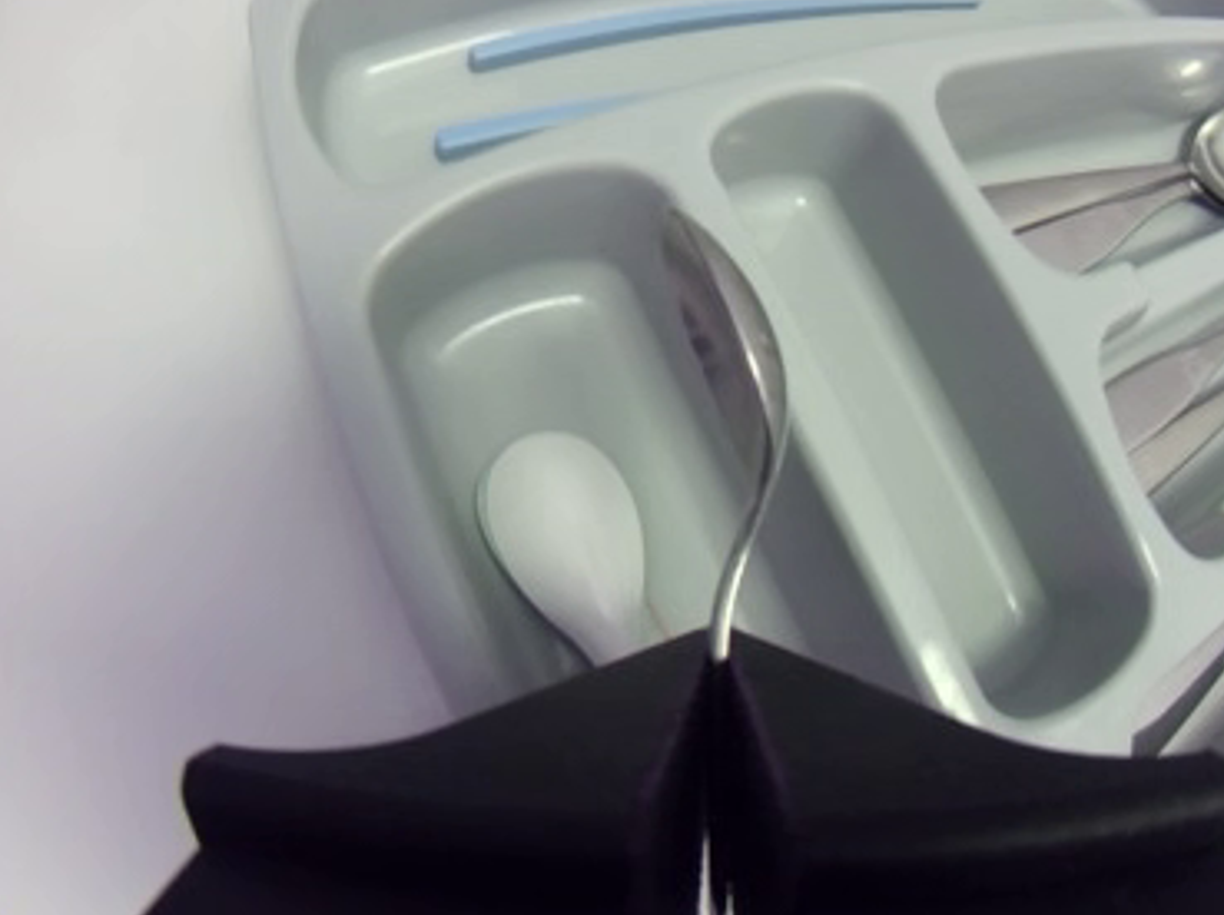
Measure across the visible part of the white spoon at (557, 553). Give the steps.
Actual size ≈ 2.7 cm
Opposite edges: (508, 574), (640, 518)
Size in pixels = √((640 - 508)² + (574 - 518)²) = 143 px
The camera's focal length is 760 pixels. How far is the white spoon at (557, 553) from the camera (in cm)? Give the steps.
Depth = focal length × actual size / size in pixels = 760 × 2.7 / 143 = 14.3 cm
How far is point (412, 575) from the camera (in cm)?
10.8
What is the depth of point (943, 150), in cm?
13.8
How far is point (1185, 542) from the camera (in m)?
0.139
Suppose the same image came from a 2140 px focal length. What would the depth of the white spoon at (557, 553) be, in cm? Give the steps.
Depth = focal length × actual size / size in pixels = 2140 × 2.7 / 143 = 40.4 cm
